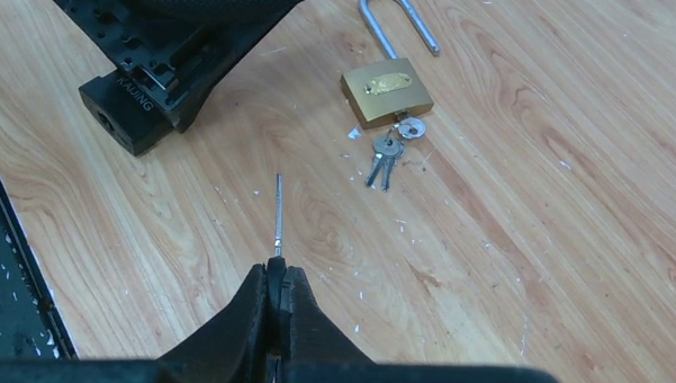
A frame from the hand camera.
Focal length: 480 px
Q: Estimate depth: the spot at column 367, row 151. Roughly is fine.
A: 35cm
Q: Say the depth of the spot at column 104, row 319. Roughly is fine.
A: 27cm
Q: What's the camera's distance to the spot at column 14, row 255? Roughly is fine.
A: 28cm
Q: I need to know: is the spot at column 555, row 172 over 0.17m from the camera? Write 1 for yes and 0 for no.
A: 1
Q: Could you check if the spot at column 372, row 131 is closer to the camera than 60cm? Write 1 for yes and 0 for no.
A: 1
